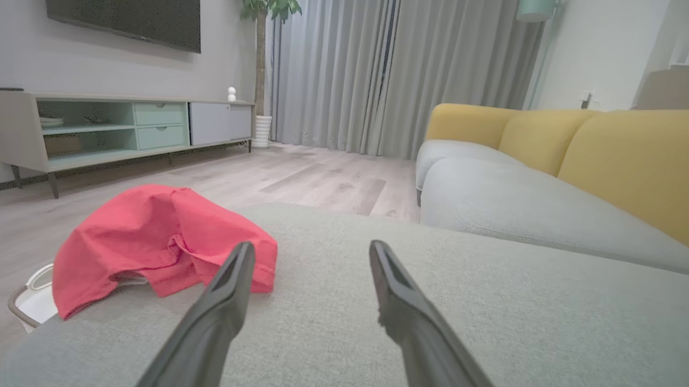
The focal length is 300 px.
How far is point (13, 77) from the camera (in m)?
1.429
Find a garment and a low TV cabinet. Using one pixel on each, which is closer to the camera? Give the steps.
Garment: pixel (159, 244), depth ~ 30.1 cm
Low TV cabinet: pixel (104, 126), depth ~ 164.5 cm
Depths: 30.1 < 164.5
Closer: garment
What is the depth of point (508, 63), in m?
3.015
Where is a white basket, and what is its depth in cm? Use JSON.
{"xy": [35, 300], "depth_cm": 58.9}
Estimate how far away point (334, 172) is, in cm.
255.9
